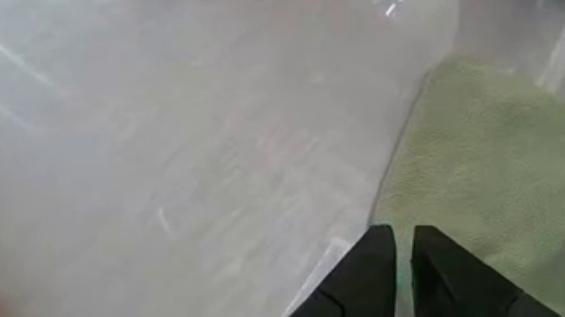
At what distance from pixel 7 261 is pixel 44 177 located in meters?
0.054

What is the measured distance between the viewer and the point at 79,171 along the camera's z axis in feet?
1.136

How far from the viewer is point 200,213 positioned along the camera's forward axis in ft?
1.123

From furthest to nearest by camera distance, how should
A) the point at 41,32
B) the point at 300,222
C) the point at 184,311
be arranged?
the point at 41,32, the point at 300,222, the point at 184,311

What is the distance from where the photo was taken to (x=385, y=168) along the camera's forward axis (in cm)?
37.7

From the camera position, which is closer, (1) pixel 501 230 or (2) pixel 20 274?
(2) pixel 20 274

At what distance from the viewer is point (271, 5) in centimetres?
43.7

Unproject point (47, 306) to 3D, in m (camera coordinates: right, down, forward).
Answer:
(-0.127, 0.081, 0.306)

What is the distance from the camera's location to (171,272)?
322 mm

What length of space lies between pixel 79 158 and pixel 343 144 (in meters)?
0.175

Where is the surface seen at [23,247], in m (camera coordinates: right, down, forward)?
(-0.146, 0.051, 0.320)

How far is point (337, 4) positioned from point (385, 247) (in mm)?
386

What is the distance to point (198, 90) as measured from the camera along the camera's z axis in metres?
0.387

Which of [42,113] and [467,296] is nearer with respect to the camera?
[467,296]

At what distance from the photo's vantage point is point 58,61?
0.384m

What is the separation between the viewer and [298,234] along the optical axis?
1.125 ft

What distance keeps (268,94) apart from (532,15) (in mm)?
285

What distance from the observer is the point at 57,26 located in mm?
398

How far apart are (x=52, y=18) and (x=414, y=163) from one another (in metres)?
0.282

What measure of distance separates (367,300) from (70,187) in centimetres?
30.4

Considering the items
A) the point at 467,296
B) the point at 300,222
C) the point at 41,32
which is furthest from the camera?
the point at 41,32

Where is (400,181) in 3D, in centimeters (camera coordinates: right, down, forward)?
(8.6, 1.6, 37.2)

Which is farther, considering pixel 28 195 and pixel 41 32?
pixel 41 32
